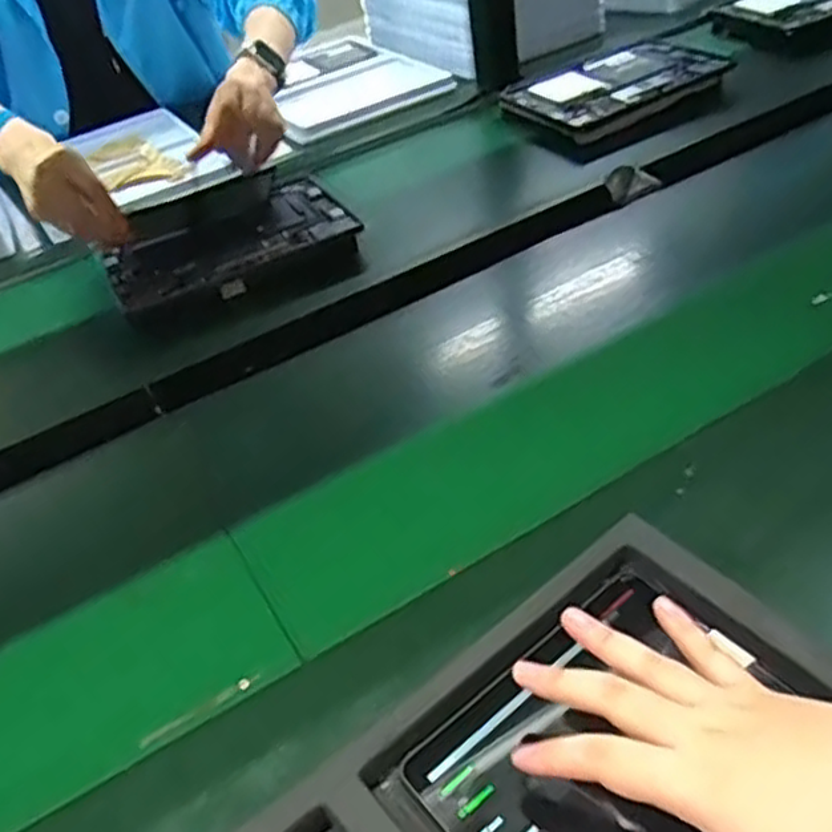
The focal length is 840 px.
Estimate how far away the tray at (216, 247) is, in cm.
90.5
